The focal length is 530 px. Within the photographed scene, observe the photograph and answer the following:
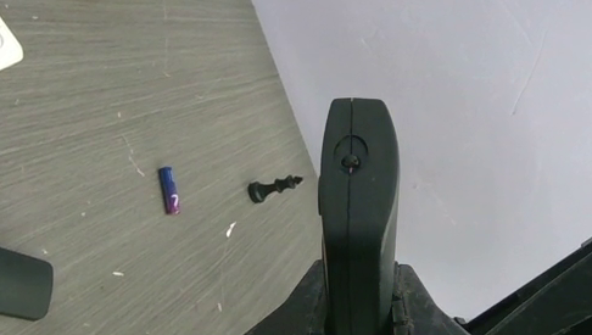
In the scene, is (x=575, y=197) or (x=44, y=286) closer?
(x=44, y=286)

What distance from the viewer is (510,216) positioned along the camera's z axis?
2.555ft

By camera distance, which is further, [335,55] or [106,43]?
[335,55]

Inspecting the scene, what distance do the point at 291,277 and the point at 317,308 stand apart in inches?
22.19

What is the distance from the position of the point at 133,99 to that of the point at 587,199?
0.641 m

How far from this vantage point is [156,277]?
447 mm

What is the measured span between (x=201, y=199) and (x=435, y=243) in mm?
436

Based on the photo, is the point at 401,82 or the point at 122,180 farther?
the point at 401,82

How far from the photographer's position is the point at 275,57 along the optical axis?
0.824 meters

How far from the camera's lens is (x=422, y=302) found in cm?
10.4

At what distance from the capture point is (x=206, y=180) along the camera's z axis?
55.5cm

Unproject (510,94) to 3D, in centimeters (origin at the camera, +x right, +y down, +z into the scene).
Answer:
(31.3, -10.7, 74.0)

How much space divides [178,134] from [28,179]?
0.179 metres

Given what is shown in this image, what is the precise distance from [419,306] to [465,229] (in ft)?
2.451

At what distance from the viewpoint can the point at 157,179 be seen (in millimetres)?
487

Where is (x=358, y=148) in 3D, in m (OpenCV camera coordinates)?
(0.011, -0.003, 0.093)

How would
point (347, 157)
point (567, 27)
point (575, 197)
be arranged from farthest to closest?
point (575, 197) > point (567, 27) > point (347, 157)

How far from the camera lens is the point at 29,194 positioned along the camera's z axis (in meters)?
0.368

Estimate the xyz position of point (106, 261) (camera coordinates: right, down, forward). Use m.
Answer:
(-0.138, 0.070, 0.405)

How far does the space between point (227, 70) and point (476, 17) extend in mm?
356

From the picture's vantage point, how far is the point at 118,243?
0.422m

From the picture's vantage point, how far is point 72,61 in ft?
1.446

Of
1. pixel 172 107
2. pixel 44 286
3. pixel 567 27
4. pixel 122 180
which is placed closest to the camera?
pixel 44 286
